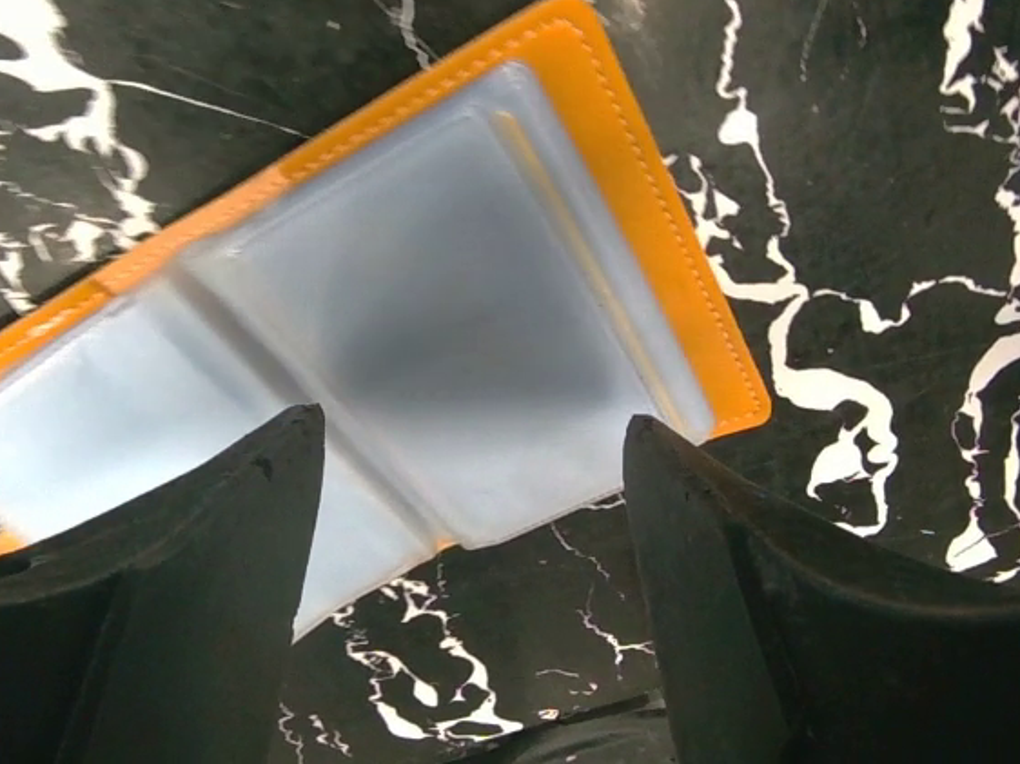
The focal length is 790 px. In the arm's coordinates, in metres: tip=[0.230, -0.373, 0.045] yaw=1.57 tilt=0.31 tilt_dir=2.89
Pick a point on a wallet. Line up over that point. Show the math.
Wallet: at (445, 282)
Going straight down, the gripper lands at: (464, 392)
Gap right in the image: about -0.003 m
Gap up in the image: about 0.026 m
Image right, in the arm's axes = (cos(yaw), sin(yaw)) = (cos(1.57), sin(1.57)) = (0.001, 1.000)
Image up, in the arm's axes = (-sin(yaw), cos(yaw)) = (-1.000, 0.001)
Move = gap right * image right + gap up * image up = -0.003 * (0.001, 1.000) + 0.026 * (-1.000, 0.001) = (-0.026, -0.003) m
Goal = tip + move = (0.230, -0.373) + (-0.026, -0.003) = (0.204, -0.376) m
Distance to move = sqrt((-0.026)^2 + (-0.003)^2) = 0.026 m
Already lined up (within 0.02 m)? 0.026 >= 0.02, so no
